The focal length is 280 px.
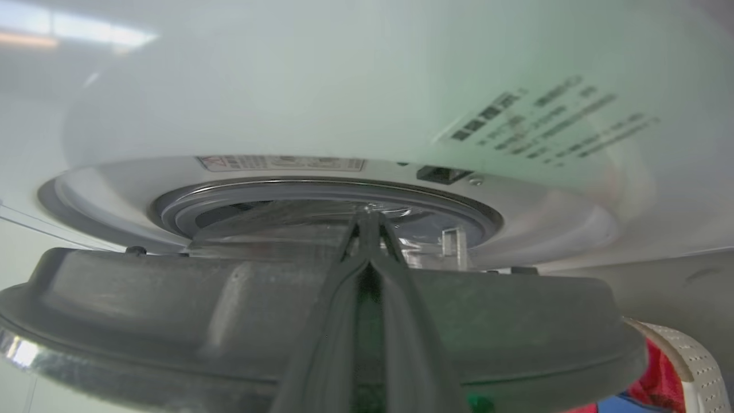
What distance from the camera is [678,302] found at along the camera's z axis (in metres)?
0.379

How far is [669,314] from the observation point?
0.382 m
